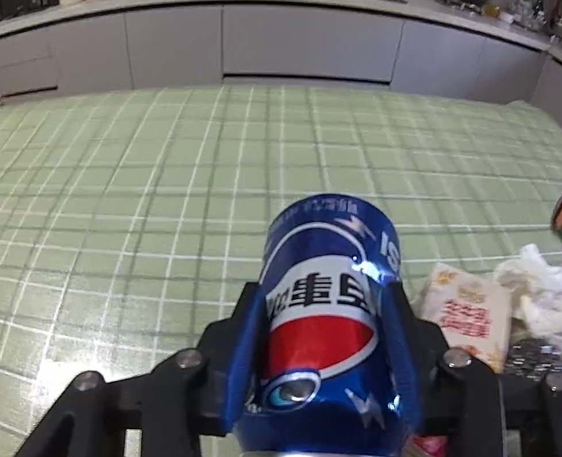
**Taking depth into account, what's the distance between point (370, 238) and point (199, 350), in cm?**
7.2 cm

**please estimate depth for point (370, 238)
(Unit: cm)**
12.5 cm

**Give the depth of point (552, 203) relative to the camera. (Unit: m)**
0.269 m

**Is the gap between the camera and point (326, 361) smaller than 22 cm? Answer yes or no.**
Yes

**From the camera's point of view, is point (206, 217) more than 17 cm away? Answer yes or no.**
Yes

